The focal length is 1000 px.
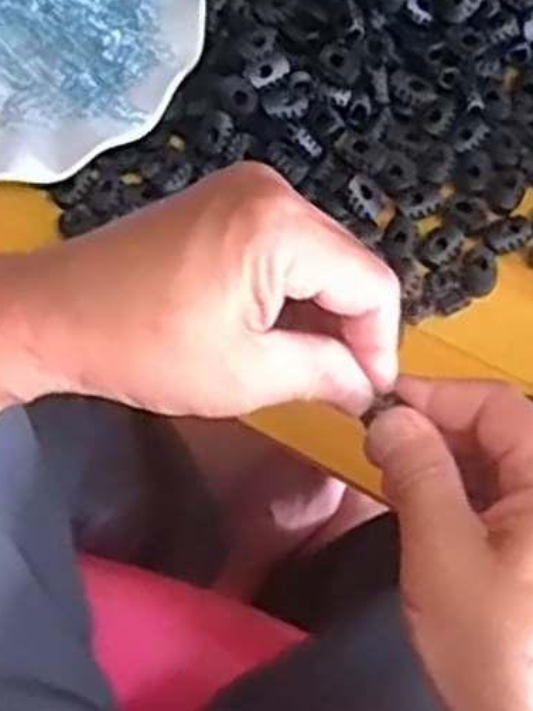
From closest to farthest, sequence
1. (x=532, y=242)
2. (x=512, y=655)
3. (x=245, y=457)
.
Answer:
(x=512, y=655), (x=532, y=242), (x=245, y=457)

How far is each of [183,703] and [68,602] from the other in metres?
0.09

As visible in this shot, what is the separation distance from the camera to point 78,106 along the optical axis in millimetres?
494

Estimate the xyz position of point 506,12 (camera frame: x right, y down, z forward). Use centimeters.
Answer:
(11.8, -16.9, 47.5)

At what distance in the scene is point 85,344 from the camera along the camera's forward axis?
0.31 metres

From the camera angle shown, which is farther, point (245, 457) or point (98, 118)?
point (245, 457)

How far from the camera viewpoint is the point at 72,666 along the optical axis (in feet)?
1.81

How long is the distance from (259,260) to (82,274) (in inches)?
2.19

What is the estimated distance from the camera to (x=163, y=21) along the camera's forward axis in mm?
496

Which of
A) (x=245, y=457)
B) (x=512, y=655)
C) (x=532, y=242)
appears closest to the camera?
(x=512, y=655)

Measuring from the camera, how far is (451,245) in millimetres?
454

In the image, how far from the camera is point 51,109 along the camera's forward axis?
500 millimetres

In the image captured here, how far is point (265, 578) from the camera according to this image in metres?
0.84

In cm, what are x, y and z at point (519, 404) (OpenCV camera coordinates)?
(8.7, 1.7, 33.9)

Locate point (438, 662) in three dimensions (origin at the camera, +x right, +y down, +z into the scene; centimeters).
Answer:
(5.3, 9.3, 31.2)

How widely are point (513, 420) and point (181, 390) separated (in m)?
0.11

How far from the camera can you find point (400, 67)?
472mm

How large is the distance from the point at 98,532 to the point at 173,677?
13.7 cm

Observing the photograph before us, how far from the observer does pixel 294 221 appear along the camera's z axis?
30.8cm

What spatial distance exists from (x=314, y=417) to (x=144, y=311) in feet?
0.48

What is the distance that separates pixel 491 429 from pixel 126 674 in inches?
13.69

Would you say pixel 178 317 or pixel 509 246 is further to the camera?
pixel 509 246

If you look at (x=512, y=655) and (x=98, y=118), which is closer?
(x=512, y=655)
